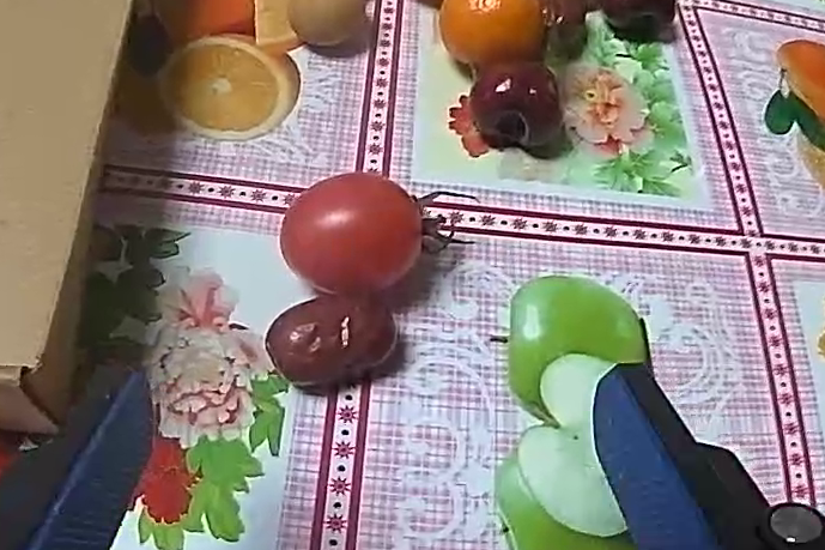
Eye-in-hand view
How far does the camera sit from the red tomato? About 17.7 cm.
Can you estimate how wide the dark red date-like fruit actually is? I'd put it at 3.2 cm.
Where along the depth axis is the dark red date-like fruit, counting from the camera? About 17.1 cm from the camera.
